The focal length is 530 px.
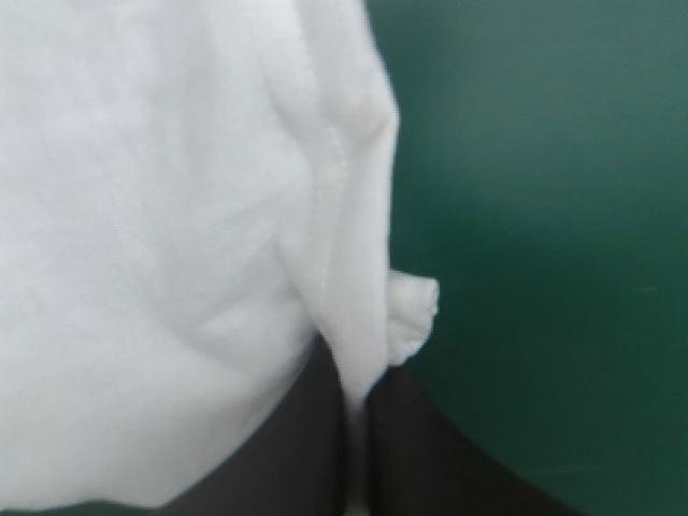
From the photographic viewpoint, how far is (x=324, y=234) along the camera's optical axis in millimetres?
112

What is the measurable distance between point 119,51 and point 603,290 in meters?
0.11

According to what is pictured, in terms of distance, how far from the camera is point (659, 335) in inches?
4.88

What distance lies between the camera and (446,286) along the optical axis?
12.2 centimetres

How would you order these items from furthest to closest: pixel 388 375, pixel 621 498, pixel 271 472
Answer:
pixel 621 498, pixel 388 375, pixel 271 472

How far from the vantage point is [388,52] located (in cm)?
10.5

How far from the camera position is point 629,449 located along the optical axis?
5.30 inches

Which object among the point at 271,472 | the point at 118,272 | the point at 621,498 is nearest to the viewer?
the point at 271,472

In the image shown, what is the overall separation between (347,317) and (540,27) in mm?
68

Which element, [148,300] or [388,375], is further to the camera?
[148,300]

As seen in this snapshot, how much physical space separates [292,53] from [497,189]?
0.05m

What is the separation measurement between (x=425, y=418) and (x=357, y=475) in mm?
32

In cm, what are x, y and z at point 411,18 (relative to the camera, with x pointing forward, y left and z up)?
(10.2, -1.3, 4.1)

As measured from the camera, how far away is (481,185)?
0.373ft

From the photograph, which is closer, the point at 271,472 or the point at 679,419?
the point at 271,472

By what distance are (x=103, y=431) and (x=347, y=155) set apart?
86 mm

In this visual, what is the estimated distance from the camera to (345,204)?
0.11 m

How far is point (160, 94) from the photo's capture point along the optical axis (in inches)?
4.18

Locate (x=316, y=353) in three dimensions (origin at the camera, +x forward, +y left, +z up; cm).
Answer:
(10.7, 0.5, -2.4)

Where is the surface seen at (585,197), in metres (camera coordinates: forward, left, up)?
(0.114, -0.052, 0.008)

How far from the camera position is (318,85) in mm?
105

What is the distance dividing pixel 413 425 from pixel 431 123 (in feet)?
0.20
